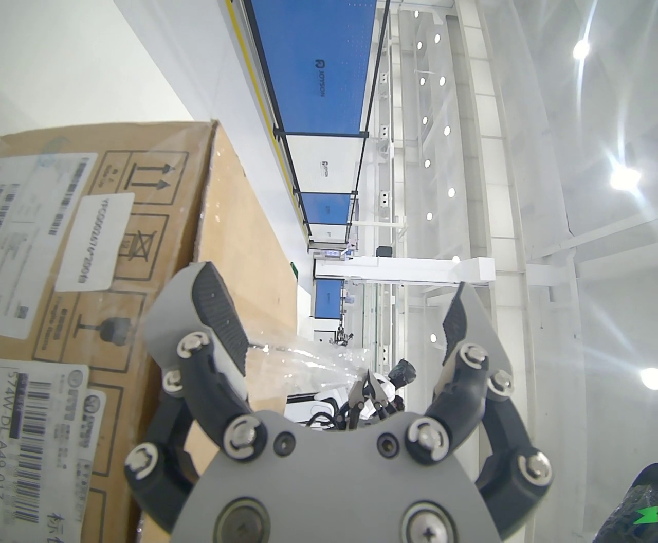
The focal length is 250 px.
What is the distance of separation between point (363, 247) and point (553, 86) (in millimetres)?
4857

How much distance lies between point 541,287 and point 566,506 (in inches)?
134.47

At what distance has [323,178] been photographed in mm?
3735

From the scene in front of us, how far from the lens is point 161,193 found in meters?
0.12

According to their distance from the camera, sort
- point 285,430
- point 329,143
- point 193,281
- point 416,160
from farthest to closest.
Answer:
point 416,160 → point 329,143 → point 193,281 → point 285,430

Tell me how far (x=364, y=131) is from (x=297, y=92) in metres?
0.84

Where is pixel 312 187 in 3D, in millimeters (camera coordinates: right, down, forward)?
(-383, -1358, 3975)

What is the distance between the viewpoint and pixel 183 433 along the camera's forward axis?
0.247 ft

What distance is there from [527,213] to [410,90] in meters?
4.96

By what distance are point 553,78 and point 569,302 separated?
3.63 meters

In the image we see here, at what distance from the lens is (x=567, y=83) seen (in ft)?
11.03

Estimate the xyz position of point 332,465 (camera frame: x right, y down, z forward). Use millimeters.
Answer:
(-1, 44, 54)

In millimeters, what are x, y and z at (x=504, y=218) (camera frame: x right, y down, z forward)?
(3220, -1016, 4653)

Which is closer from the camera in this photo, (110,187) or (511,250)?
(110,187)

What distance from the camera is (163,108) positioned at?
0.30m

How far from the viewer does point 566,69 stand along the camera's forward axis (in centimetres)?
334.9

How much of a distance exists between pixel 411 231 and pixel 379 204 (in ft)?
3.90

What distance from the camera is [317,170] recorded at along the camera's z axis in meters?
3.56

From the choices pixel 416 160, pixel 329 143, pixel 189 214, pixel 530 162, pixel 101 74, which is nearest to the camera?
pixel 189 214

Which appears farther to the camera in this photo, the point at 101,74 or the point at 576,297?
the point at 576,297

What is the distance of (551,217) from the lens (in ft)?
12.74

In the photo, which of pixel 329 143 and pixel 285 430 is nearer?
pixel 285 430

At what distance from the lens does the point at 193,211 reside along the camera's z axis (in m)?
0.12
